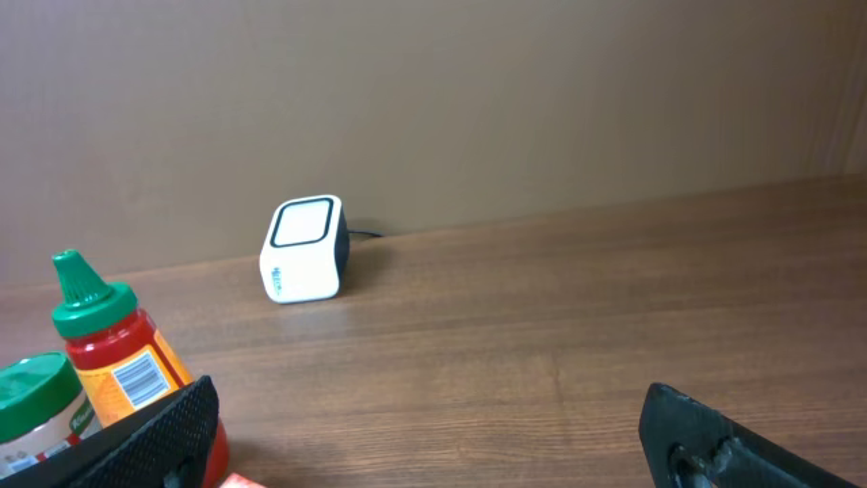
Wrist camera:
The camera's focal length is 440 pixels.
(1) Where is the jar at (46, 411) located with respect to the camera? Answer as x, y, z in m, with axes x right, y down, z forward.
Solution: (-0.254, 0.112, 0.290)
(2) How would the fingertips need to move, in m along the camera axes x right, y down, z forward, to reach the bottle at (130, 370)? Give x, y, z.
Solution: (-0.174, 0.040, 0.160)
